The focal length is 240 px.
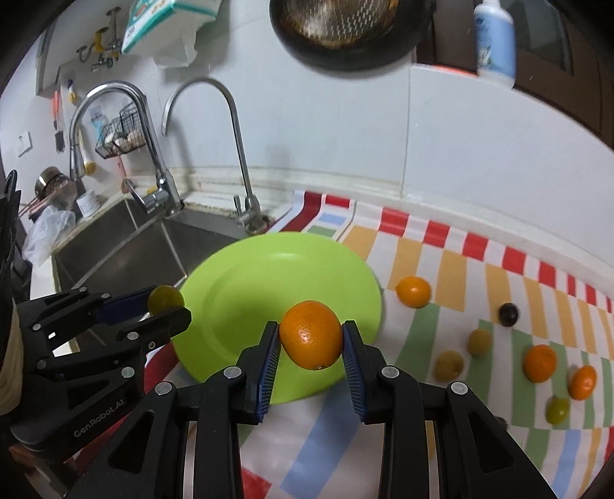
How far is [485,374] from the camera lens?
16.2 cm

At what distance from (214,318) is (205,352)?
47 millimetres

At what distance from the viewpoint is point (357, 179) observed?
0.357 m

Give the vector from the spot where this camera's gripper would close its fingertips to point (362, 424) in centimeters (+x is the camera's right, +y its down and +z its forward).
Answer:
(4.0, 8.9, 2.2)

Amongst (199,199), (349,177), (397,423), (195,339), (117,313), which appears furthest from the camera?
(199,199)

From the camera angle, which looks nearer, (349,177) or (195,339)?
(195,339)

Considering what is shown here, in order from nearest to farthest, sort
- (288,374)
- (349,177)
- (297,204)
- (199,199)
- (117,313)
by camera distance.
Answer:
(117,313) < (288,374) < (349,177) < (297,204) < (199,199)

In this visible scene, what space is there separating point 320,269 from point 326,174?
0.187 m

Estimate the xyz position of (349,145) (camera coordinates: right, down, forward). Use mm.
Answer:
(60, -181, 326)

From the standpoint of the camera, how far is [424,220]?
1.055 ft

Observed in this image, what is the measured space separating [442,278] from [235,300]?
9.80 inches

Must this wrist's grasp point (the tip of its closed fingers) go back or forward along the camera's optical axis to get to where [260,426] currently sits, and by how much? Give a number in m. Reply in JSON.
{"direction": "forward", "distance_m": 0.024}

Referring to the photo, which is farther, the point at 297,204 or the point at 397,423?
the point at 297,204

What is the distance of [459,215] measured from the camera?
0.294 metres

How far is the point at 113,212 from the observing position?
591mm

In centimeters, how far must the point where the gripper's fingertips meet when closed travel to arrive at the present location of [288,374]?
7.6

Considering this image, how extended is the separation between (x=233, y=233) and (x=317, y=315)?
33.6 cm

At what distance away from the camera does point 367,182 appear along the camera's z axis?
1.153ft

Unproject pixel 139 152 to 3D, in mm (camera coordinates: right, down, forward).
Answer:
(-609, -398, 607)

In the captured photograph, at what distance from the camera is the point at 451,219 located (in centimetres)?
30.3

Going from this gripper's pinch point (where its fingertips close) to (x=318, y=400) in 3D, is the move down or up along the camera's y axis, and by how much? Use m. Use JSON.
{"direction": "down", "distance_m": 0.074}

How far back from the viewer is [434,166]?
28.3 cm

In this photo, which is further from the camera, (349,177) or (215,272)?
(349,177)

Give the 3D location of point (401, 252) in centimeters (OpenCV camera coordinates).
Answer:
(12.3, -1.6, 30.4)

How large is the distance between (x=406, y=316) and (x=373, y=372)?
0.174 m

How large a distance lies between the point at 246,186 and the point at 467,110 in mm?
343

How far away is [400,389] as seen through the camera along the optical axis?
0.062 m
